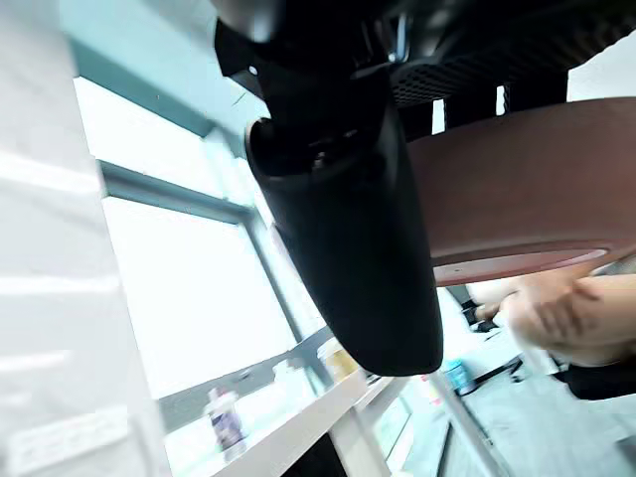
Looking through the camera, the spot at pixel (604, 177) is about 6 centimetres away.
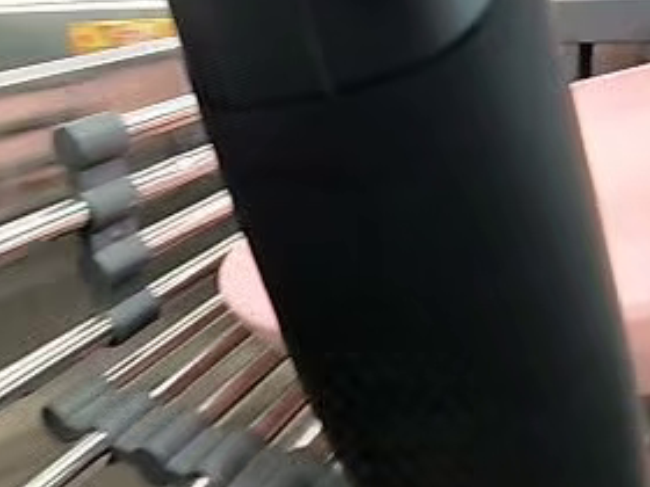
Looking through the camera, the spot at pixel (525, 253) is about 5 centimetres away.
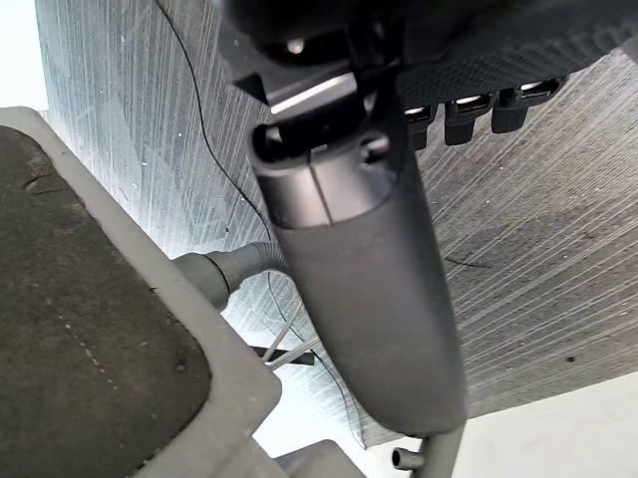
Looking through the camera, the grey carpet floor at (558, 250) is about 50 centimetres away.
